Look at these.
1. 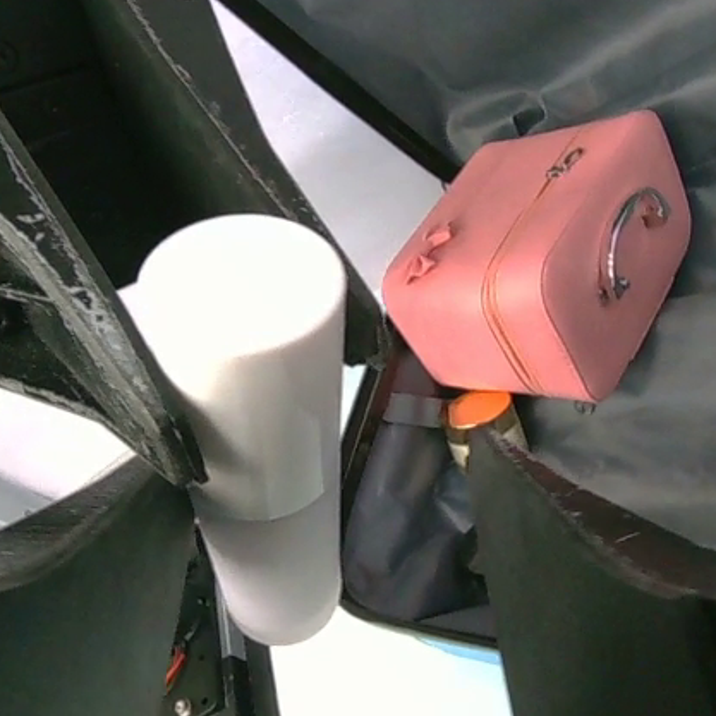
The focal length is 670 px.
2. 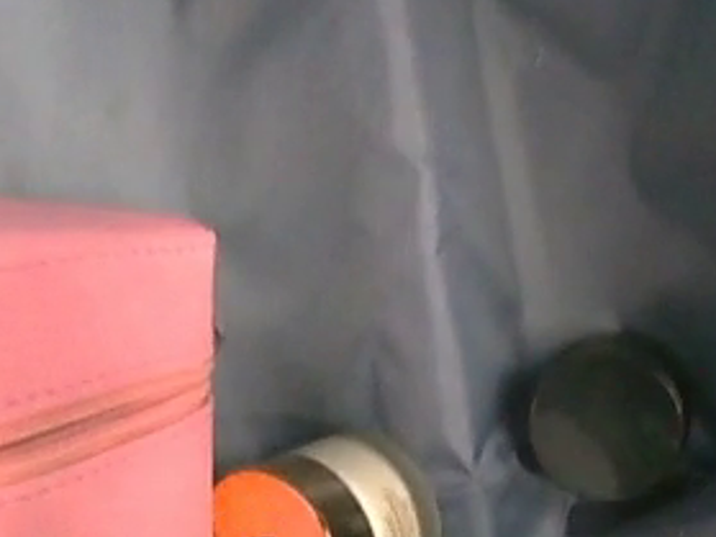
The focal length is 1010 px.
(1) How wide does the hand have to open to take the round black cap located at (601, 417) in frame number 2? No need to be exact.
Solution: 5 cm
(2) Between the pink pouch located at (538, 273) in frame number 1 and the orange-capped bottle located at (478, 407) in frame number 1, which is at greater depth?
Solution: the orange-capped bottle
